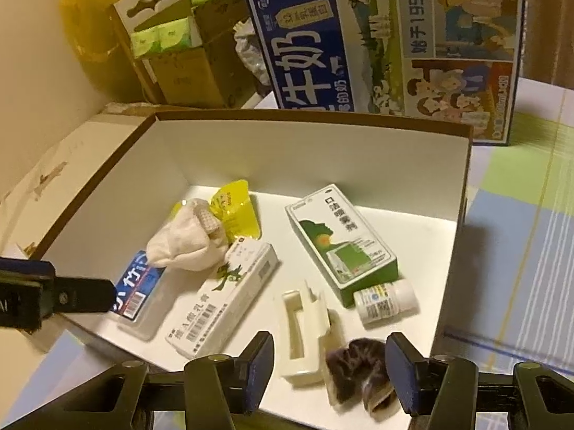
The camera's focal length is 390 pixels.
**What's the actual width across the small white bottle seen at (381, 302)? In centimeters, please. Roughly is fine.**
3

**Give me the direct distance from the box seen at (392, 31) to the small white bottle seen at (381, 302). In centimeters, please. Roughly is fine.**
27

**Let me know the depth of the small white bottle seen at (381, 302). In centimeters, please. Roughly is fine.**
31

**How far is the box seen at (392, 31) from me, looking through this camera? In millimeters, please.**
350

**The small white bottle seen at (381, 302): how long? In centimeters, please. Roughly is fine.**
5

